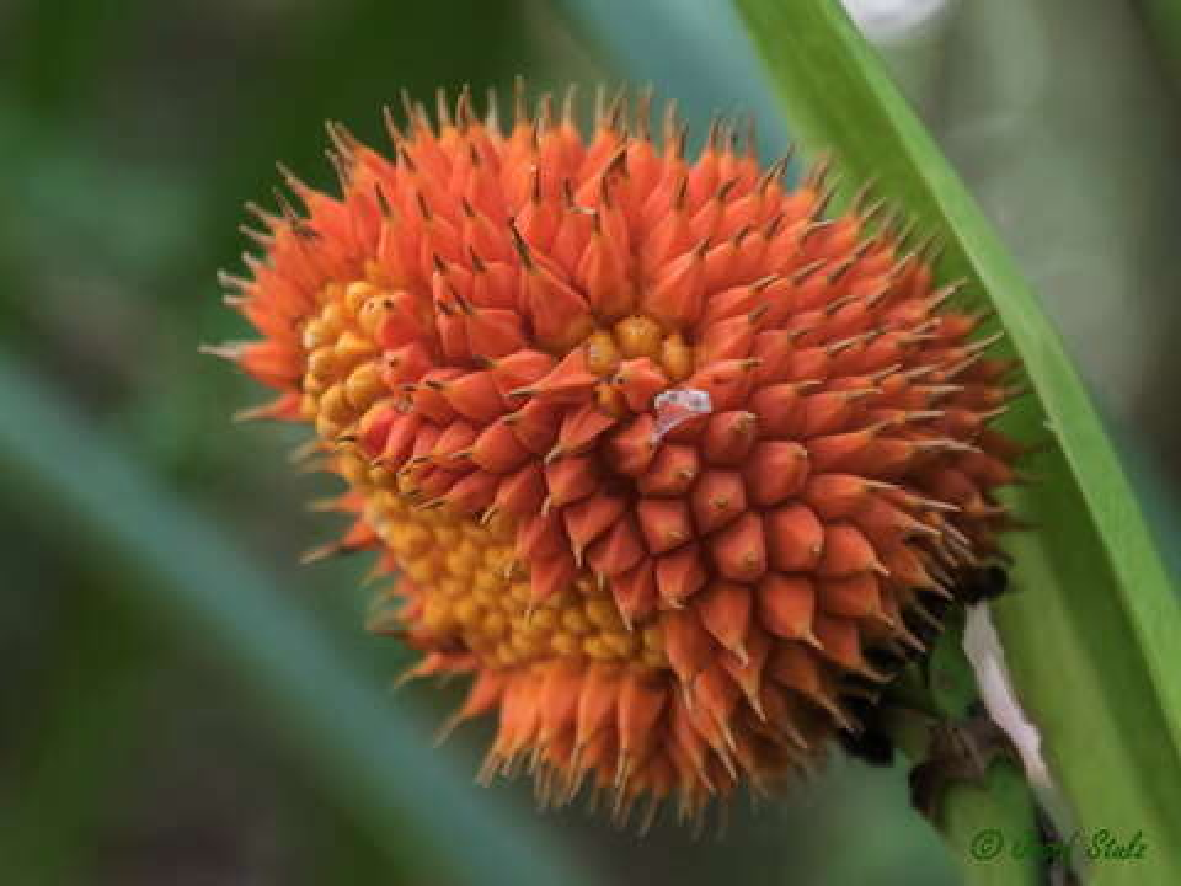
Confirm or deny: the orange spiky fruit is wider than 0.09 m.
No
